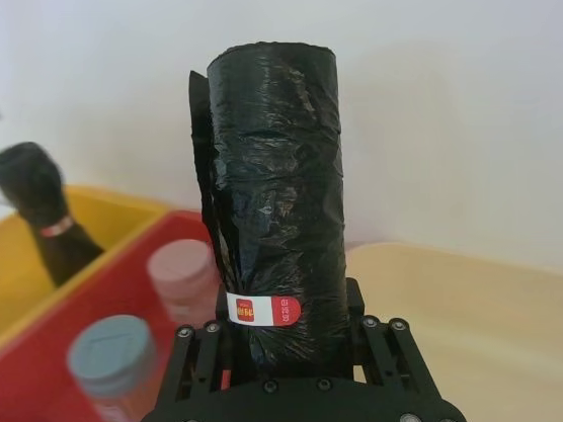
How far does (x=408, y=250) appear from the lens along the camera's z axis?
0.308 m

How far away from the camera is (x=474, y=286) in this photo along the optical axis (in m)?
0.297

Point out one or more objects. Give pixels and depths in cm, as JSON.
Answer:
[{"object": "garbage bag", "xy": [273, 219], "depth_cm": 12.4}]

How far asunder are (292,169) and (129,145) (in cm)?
33.0

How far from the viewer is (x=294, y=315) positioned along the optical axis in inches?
5.05

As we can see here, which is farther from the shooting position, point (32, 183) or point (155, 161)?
point (155, 161)

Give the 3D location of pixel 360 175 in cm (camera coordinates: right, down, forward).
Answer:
(6.0, -2.7, 30.5)

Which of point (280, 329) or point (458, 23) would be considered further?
point (458, 23)

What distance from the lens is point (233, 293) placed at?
0.136 meters

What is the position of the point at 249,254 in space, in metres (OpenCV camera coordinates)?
(-0.010, 0.014, 0.128)

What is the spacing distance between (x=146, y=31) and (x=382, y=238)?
0.257 metres

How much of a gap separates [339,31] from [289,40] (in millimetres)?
37

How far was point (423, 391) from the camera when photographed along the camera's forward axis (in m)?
0.119

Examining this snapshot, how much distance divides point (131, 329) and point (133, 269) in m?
0.110

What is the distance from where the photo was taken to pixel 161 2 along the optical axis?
0.301 meters

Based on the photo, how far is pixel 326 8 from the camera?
0.249m

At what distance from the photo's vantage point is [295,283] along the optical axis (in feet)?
0.418
